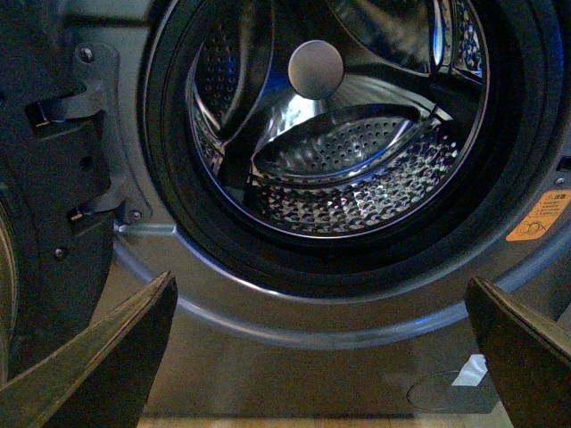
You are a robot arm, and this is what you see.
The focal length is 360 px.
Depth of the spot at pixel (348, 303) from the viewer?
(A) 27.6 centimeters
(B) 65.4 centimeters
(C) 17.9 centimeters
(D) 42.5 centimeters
D
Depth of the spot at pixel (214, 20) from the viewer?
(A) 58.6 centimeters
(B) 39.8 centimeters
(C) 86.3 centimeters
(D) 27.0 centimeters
D
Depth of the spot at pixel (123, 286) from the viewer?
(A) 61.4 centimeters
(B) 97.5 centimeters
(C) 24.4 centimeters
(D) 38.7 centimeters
D
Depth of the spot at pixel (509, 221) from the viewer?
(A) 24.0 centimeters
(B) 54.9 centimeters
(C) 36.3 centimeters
C
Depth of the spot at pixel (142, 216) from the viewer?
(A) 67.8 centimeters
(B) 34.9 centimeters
B
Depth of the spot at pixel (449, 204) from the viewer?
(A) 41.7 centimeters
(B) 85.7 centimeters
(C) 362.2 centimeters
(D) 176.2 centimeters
A
